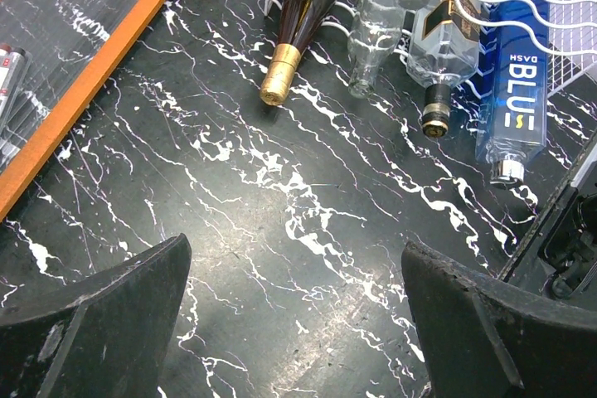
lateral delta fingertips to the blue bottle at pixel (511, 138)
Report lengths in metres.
0.237 metres to the right
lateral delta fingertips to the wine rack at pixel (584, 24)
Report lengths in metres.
0.315 metres to the right
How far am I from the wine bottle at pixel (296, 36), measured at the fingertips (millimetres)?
roughly 314 millimetres
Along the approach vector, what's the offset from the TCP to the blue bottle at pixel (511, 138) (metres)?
roughly 0.223 metres
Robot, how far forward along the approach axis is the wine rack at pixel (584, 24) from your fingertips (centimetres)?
roughly 31.5 centimetres
